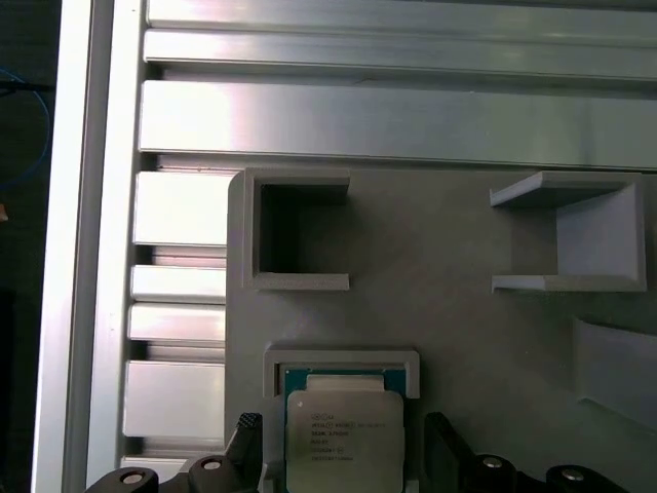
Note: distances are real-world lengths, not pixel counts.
Let me check the distance from pixel (484, 370) to pixel (145, 53). A rough figure will do.
=> 8 in
Let me check the distance from pixel (587, 377) to pixel (505, 183). A rough figure will do.
=> 3 in
Let me check the distance from pixel (261, 344) to pixel (317, 153). A rough figure will do.
=> 3 in
Is pixel (484, 370) less than 11 in out from the lens?
=> yes
What distance separates pixel (262, 335) from the camera? A rough figure will do.
=> 6 in
